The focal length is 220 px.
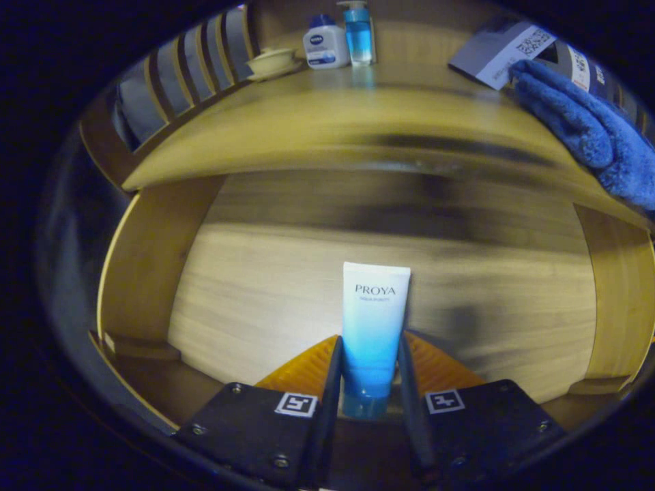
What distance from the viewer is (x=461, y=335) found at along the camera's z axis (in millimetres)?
139

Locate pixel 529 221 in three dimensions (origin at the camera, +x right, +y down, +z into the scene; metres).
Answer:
(0.207, -0.033, 0.162)

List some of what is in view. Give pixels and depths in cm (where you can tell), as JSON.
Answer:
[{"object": "small cream dish", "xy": [271, 63]}, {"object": "white lotion bottle", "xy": [326, 44]}, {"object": "printed card", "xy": [510, 48]}, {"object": "white-to-blue cosmetic tube", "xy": [373, 320]}, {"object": "open wooden drawer", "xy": [271, 286], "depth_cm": 20.0}, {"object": "blue cloth", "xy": [595, 136]}]

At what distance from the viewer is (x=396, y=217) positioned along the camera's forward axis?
0.199 meters

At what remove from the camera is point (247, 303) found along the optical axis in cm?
19.9

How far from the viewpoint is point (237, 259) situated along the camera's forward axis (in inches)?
8.88

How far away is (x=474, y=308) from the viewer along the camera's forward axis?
5.71 inches

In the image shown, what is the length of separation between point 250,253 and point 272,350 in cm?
11.2

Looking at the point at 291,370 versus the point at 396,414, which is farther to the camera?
the point at 396,414

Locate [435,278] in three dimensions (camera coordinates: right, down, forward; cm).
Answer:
(8.7, 3.1, 16.5)

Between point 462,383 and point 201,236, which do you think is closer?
point 462,383

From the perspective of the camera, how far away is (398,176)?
0.726ft

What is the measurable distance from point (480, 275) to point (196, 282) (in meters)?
0.294

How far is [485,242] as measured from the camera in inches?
6.56

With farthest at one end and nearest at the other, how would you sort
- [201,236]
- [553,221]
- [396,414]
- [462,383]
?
[201,236], [553,221], [396,414], [462,383]

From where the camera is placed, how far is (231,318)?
7.73 inches

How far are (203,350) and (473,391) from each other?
246mm

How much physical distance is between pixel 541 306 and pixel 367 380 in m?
0.173
